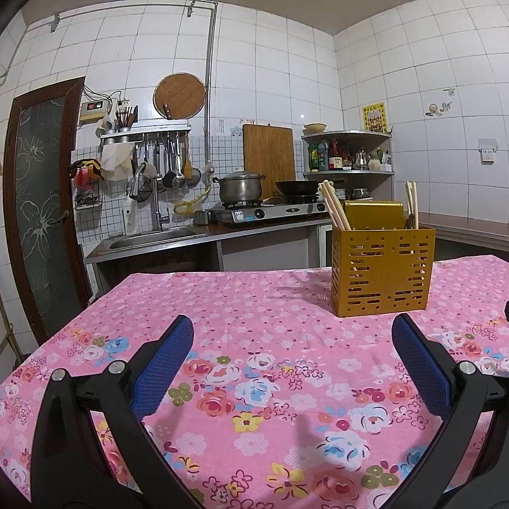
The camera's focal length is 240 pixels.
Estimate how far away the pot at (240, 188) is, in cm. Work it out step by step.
True size ≈ 17.0 cm
Edge pixels: (237, 171), (240, 202)
Size in the image = √((240 − 237)² + (202 − 171)²) = 31 px
Distance = focal length × true size / size in the image = 240 × 17.0 / 31 = 131.6 cm
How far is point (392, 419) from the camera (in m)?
0.158
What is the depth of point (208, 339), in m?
0.288
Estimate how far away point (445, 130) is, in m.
1.347
